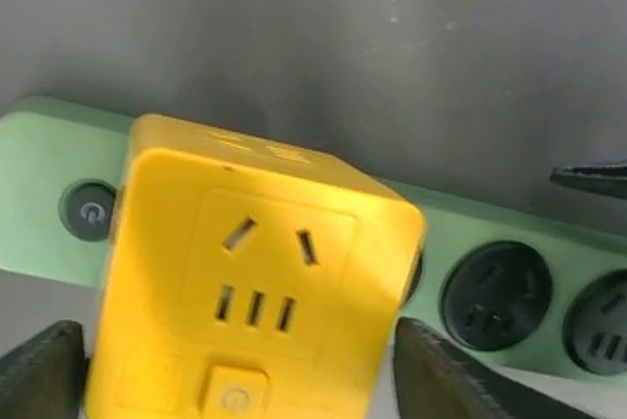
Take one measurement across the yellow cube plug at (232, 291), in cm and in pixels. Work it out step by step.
Real size ~ 5.8 cm
Endpoints: (106, 268), (393, 321)
Apparent size = sqrt((393 - 106)**2 + (321 - 268)**2) = 292 px
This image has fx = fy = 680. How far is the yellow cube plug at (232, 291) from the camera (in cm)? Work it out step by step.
Distance = focal length * real size / apparent size = 680 * 5.8 / 292 = 13.5 cm
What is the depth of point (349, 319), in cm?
13.6
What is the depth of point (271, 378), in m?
0.138
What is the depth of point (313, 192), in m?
0.127
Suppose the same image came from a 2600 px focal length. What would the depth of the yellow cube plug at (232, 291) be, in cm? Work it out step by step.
Distance = focal length * real size / apparent size = 2600 * 5.8 / 292 = 51.6 cm
